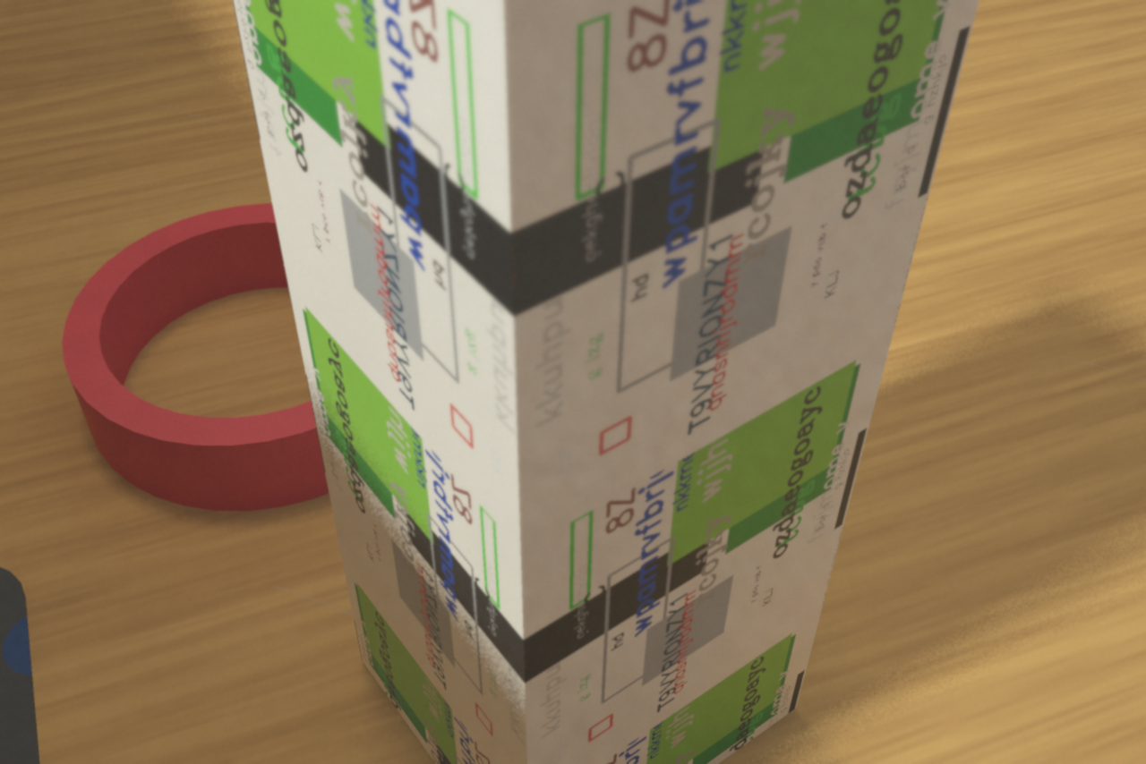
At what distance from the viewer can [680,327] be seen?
0.513 feet

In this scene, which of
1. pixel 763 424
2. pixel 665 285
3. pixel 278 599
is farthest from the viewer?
pixel 278 599

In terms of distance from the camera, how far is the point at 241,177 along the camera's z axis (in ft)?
1.338

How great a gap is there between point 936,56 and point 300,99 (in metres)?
0.081

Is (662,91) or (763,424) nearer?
(662,91)

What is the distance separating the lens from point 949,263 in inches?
14.97

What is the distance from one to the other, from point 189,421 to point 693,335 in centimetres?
17.5

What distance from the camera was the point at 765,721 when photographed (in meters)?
0.263

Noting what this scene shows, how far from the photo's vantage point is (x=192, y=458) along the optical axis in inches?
11.64

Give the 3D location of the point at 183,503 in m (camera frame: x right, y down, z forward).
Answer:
(-0.096, 0.030, 0.309)

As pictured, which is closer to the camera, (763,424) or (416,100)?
(416,100)

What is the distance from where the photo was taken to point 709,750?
0.830 feet

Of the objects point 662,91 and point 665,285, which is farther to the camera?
point 665,285

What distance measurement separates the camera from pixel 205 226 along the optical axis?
350 millimetres

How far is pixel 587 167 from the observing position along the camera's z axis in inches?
5.06

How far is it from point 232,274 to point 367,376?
190 millimetres

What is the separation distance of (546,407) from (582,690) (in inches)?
2.74

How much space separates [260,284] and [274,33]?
8.50 inches

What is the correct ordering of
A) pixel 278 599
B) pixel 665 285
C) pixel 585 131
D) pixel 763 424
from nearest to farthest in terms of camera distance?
1. pixel 585 131
2. pixel 665 285
3. pixel 763 424
4. pixel 278 599

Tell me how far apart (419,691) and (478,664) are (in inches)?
1.86

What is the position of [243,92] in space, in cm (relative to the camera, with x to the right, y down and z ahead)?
(-11.7, -10.3, 44.4)

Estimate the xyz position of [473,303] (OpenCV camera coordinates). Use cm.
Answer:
(-1.1, -0.9, 14.3)

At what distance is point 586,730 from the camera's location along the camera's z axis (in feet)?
0.692
